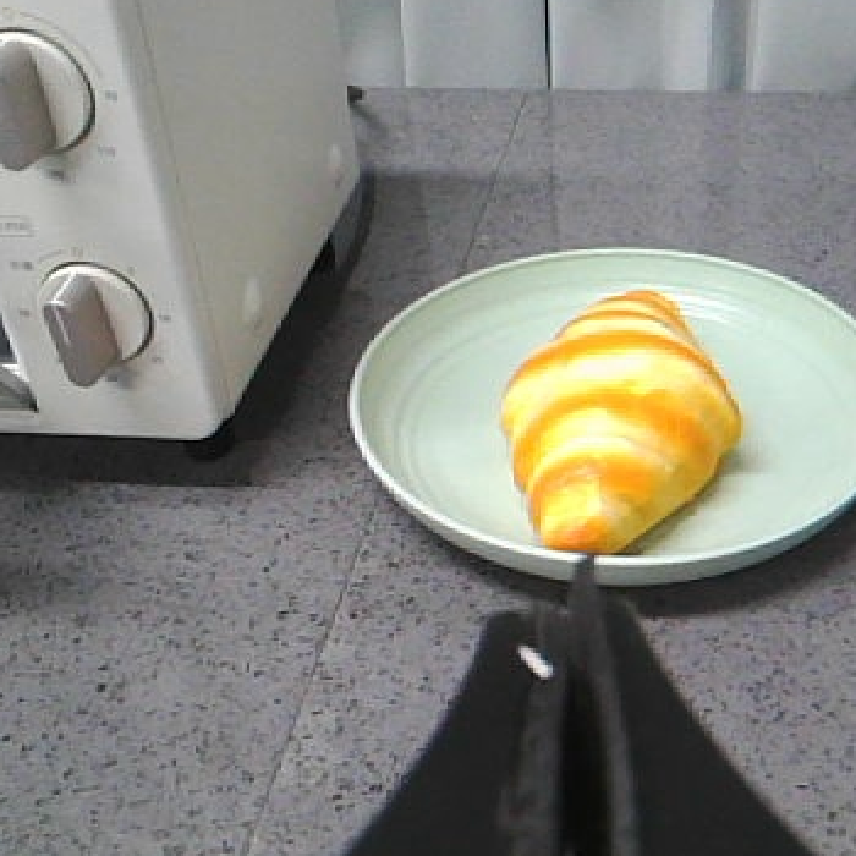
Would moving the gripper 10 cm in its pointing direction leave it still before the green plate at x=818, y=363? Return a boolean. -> True
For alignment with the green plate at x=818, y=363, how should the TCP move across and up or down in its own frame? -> 10.1 cm right, 8.8 cm down.
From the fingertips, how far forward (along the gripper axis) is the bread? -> Approx. 25.6 cm.
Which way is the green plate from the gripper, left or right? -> Right.
